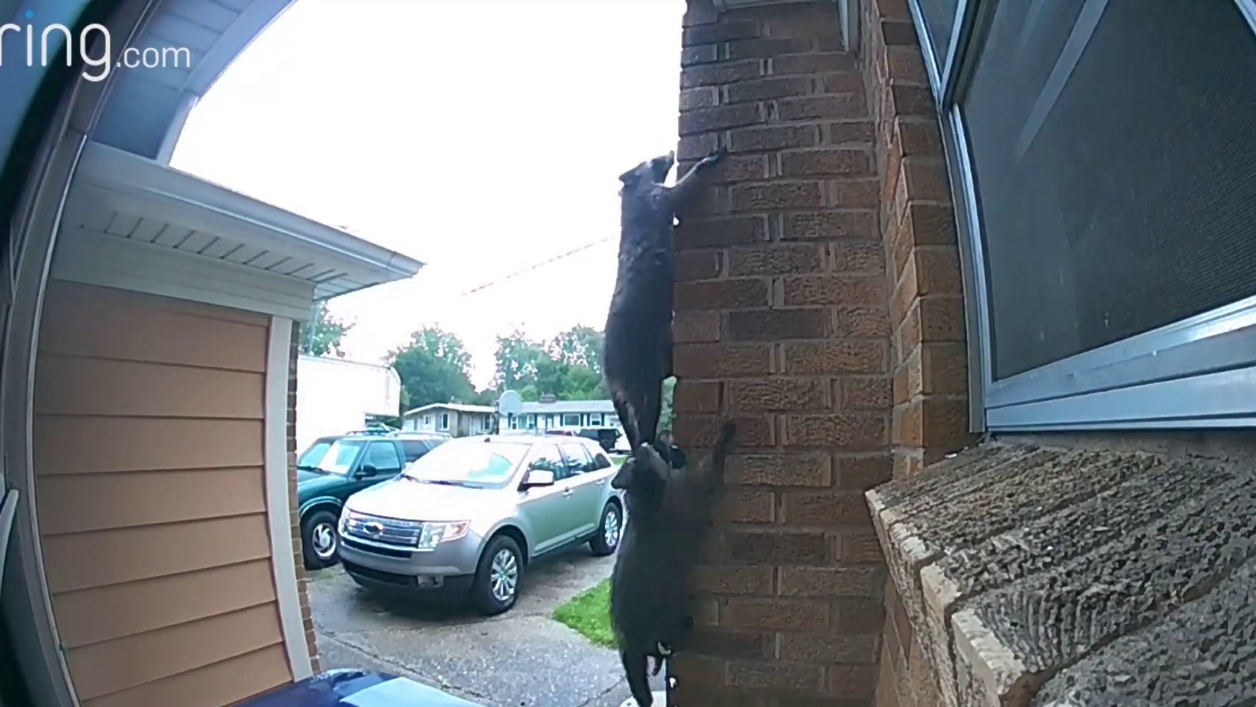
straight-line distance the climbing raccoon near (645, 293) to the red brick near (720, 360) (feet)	0.7
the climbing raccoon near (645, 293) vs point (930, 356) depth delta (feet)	1.3
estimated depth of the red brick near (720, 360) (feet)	4.4
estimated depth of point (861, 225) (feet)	4.3
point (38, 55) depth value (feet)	2.8
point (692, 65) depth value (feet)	4.8
